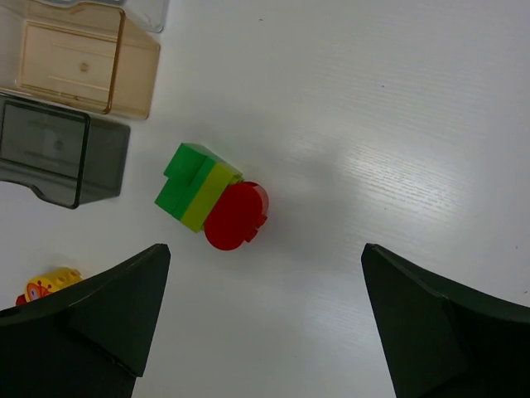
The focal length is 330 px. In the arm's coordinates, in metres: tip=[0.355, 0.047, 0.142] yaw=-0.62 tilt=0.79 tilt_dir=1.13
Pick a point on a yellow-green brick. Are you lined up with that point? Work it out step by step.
Yellow-green brick: at (224, 174)
Going straight down, the gripper lands at: (295, 213)
Offset right in the image ~ -0.059 m
Offset up in the image ~ 0.036 m
Image right, in the arm's axes = (cos(yaw), sin(yaw)) = (cos(-0.62), sin(-0.62)) = (0.814, -0.581)
Image up, in the arm's axes = (-sin(yaw), cos(yaw)) = (0.581, 0.814)
Move = offset right * image right + offset up * image up = -0.059 * (0.814, -0.581) + 0.036 * (0.581, 0.814) = (-0.027, 0.064) m
New position = tip + move = (0.355, 0.047) + (-0.027, 0.064) = (0.328, 0.111) m
Distance to move = sqrt((-0.027)**2 + 0.064**2) = 0.069 m
Lined up (within 0.02 m)? 0.069 >= 0.02, so no
